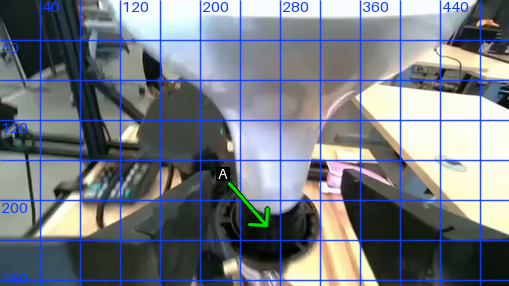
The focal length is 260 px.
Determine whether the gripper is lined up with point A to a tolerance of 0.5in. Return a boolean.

False

